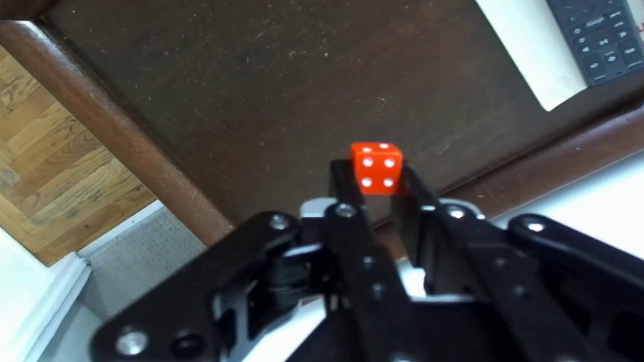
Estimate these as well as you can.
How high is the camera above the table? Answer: 39.7 centimeters
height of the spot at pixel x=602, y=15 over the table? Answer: 2.9 centimeters
